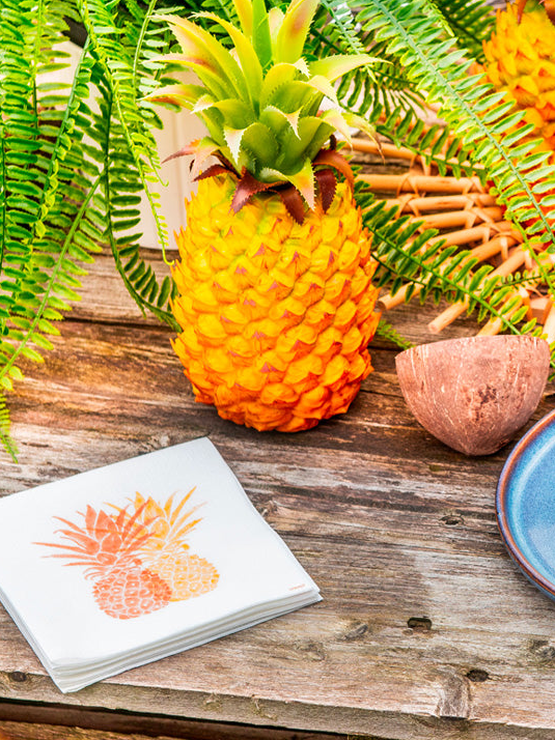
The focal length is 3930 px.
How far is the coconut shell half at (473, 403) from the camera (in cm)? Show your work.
Edges: (396, 369), (549, 369)
Actual span ≈ 9.9 cm
Span in pixels = 549 - 396 = 153 px
Distance = focal length × actual span / span in pixels = 3930 × 9.9 / 153 = 254.3 cm
